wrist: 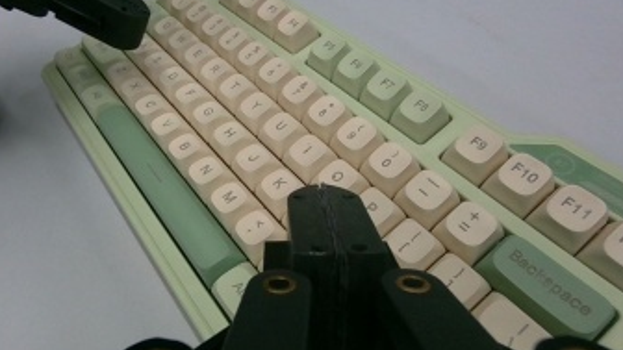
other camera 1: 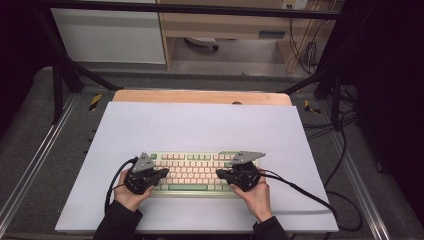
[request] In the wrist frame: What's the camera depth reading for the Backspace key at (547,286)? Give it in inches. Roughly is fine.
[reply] 5
